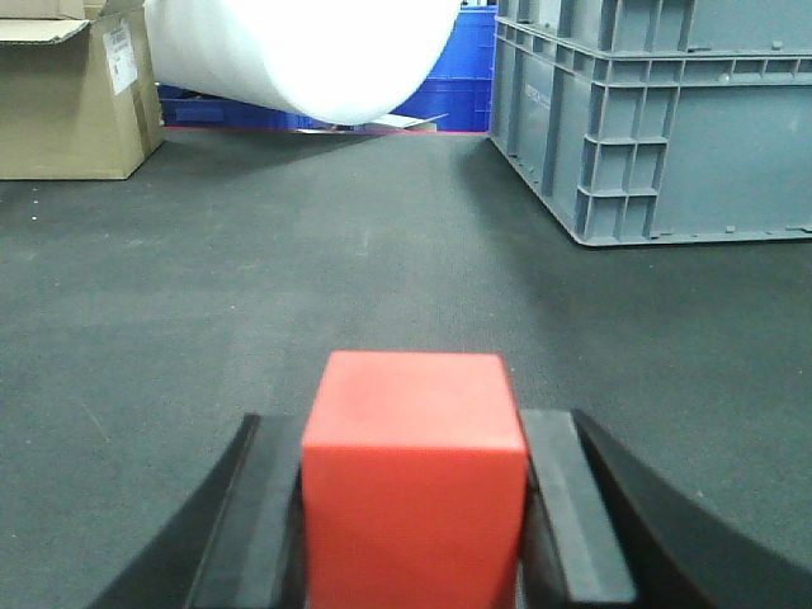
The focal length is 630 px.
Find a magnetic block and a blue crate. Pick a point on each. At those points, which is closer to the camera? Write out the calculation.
Magnetic block: at (415, 457), depth ≈ 8.7 cm
Blue crate: at (461, 98), depth ≈ 160.2 cm
Depths: 8.7 < 160.2
Closer to the camera: magnetic block
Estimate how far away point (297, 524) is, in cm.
8.5
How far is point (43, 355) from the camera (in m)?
0.581
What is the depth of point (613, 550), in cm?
7.7
